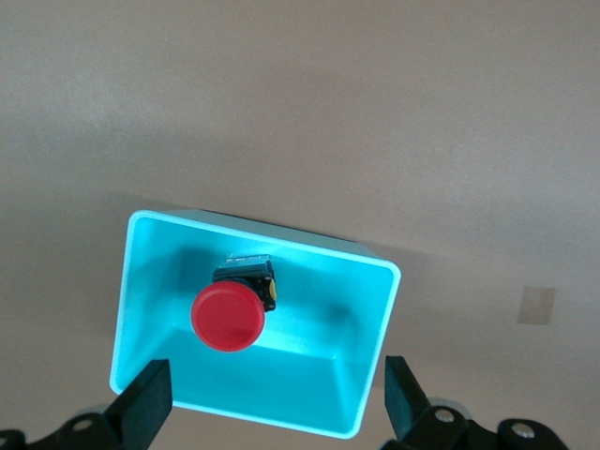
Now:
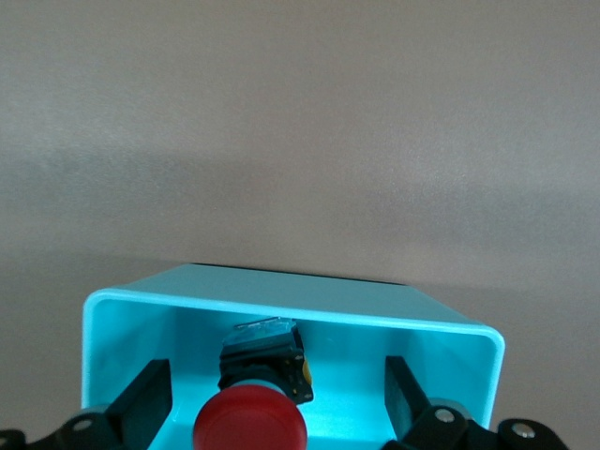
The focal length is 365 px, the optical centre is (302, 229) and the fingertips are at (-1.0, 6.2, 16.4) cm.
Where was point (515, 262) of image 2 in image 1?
[440, 235]
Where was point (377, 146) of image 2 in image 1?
[345, 136]
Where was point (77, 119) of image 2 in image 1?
[124, 93]
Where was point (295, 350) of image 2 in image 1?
[266, 273]
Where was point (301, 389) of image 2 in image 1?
[267, 301]
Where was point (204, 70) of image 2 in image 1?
[222, 66]
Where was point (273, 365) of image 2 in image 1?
[249, 280]
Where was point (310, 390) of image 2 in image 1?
[273, 302]
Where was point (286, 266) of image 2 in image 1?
[269, 219]
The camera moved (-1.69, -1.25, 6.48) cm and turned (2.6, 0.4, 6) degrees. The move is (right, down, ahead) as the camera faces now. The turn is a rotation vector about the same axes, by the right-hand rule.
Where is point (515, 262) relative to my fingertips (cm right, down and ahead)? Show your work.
Same point in image 1: (440, 235)
Lens distortion: small
Without the rotation = (440, 235) rotated by (-2.6, -0.4, -6) degrees = (438, 237)
Disparity in x = 438 − 515 = -77 px
Pixels from centre = 438 − 302 = 136 px
Depth = (focal length × move right − pixels from centre × move ahead) ÷ disparity = (365 × (-1.69) − 136 × 6.48) ÷ (-77) = (-616.85 − 881.28) ÷ (-77) = -1498.13 ÷ (-77) = 19.5 cm
Right of the camera = (x − centre x) × depth ÷ focal length = (515 − 302) × 19.5 ÷ 365 = 11.4 cm
Down from the camera = (y − centre y) × depth ÷ focal length = (262 − 229) × 19.5 ÷ 365 = 1.8 cm
Offset = (right, down, depth) − fingertips = (11.4, 1.8, 19.5) − (-1.0, 6.2, 16.4) = (12.4, -4.4, 3.1) cm
Between the fingers? no
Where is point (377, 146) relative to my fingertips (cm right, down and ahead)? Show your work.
Same point in image 1: (345, 136)
Lens distortion: small
Without the rotation = (345, 136) rotated by (-2.6, -0.4, -6) degrees = (333, 150)
Disparity in x = 333 − 377 = -44 px
Pixels from centre = 333 − 302 = 31 px
Depth = (focal length × move right − pixels from centre × move ahead) ÷ disparity = (365 × (-1.69) − 31 × 6.48) ÷ (-44) = (-616.85 − 200.88) ÷ (-44) = -817.73 ÷ (-44) = 18.6 cm
Right of the camera = (x − centre x) × depth ÷ focal length = (377 − 302) × 18.6 ÷ 365 = 3.8 cm
Down from the camera = (y − centre y) × depth ÷ focal length = (146 − 229) × 18.6 ÷ 365 = -4.2 cm
Offset = (right, down, depth) − fingertips = (3.8, -4.2, 18.6) − (-1.0, 6.2, 16.4) = (4.8, -10.4, 2.2) cm
Between the fingers? no
